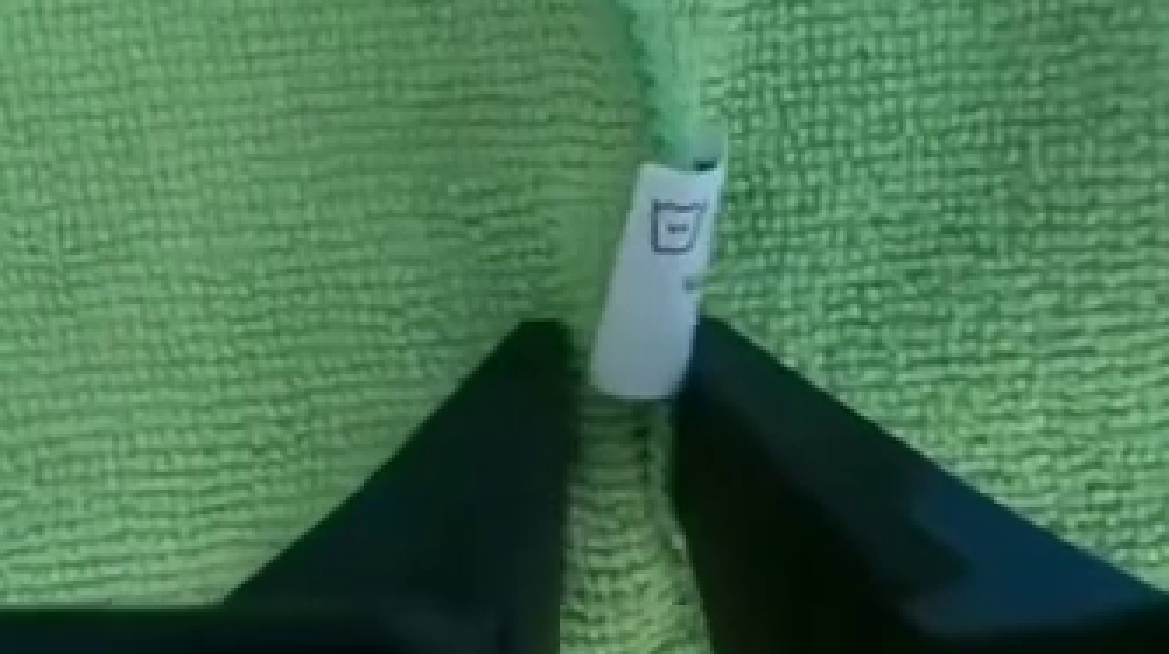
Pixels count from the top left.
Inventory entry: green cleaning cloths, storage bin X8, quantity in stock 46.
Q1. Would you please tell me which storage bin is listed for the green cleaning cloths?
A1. Bin X8

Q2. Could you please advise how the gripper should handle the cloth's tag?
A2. Pinch it gently between the fingertips and avoid tugging hard, so it doesn't tear off.

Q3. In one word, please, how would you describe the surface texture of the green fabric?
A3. Ribbed

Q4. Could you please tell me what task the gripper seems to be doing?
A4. It seems to be grasping the small white tag attached to the green cloth.

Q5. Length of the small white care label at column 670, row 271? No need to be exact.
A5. about 0.02m

